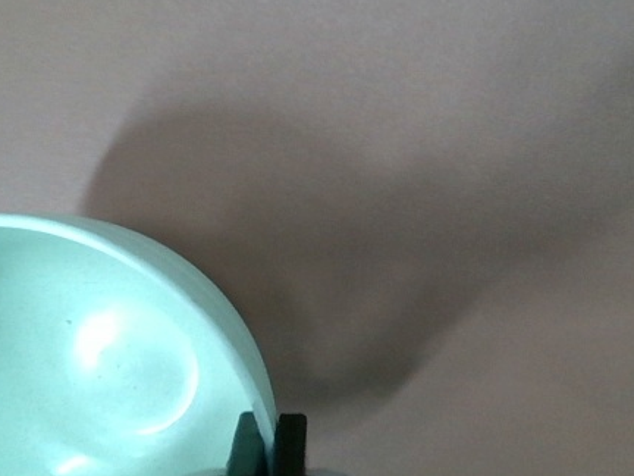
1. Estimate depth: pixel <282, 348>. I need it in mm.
214 mm
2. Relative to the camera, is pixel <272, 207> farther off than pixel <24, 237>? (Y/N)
Y
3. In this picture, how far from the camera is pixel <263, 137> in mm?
191 mm
